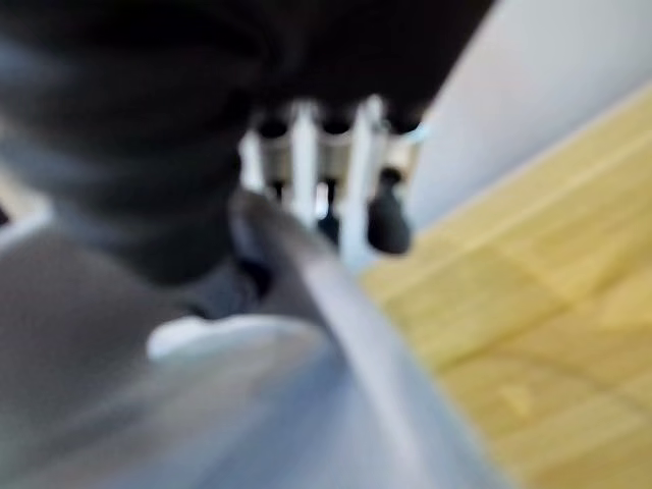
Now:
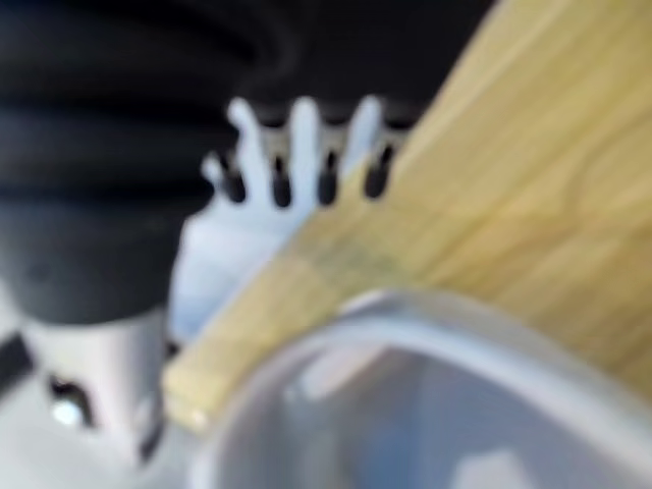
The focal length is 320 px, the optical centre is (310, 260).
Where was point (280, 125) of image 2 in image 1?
on the gripper
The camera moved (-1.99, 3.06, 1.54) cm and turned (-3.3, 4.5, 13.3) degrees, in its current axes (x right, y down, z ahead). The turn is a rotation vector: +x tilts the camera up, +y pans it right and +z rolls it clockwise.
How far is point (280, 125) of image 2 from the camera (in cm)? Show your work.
Match in image 1: it moves with the camera, so can't triangulate
Depth ~ 10.9 cm
